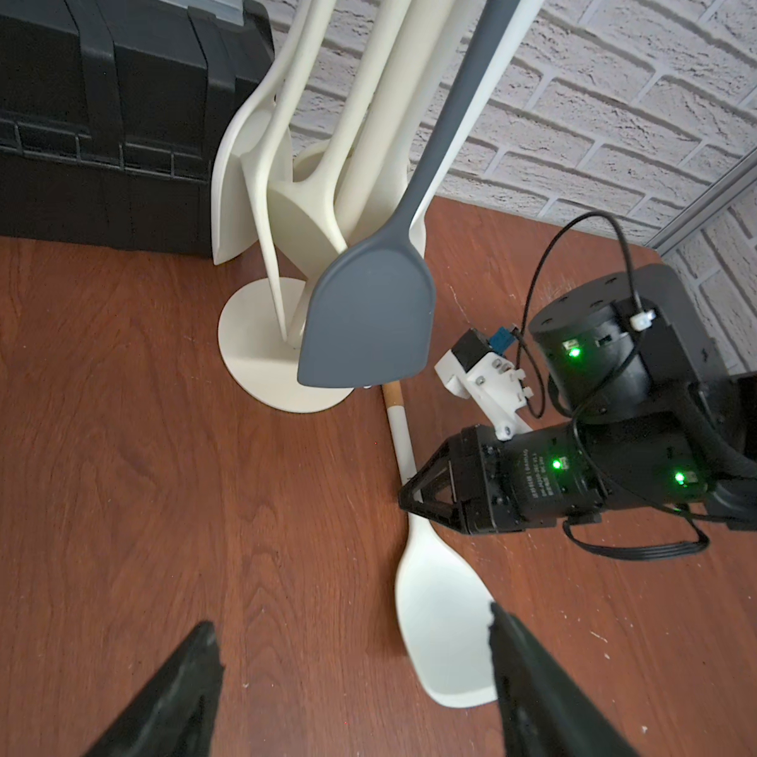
Give the horizontal offset in the image from the fingertips to the black toolbox @ [35, 119]. Roughly is fine. Answer in a sentence.
=> To be in line with the black toolbox @ [35, 119], the fingertips should slide 21 cm to the left.
Distance of the black toolbox @ [35, 119] from the lens? Roughly is fine. Answer in a sentence.
=> The estimated depth of the black toolbox @ [35, 119] from the camera is 27 cm.
From the fingertips, how far forward (along the gripper axis) is the grey spatula @ [367, 332]? Roughly is fine. Answer in a sentence.
=> The forward distance from the fingertips along the gripper's pointing direction to the grey spatula @ [367, 332] is 19 cm.
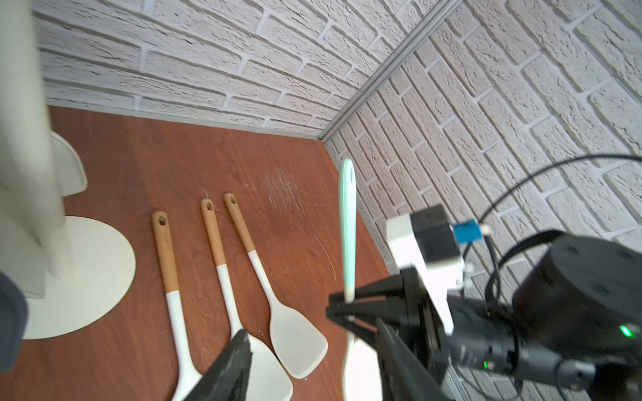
Give the horizontal offset in the image from the fingertips to the spatula @ [299, 343]. Roughly is fine. Answer in a sentence.
=> To be in line with the spatula @ [299, 343], the fingertips should slide 3 cm to the left.
Distance of the spatula @ [299, 343] from the lens? Roughly is fine. Answer in a sentence.
=> The estimated depth of the spatula @ [299, 343] from the camera is 40 cm.
From the fingertips, how far forward (along the gripper axis) is the handle @ [159, 218]? Roughly is fine. Answer in a sentence.
=> The forward distance from the fingertips along the gripper's pointing direction to the handle @ [159, 218] is 25 cm.
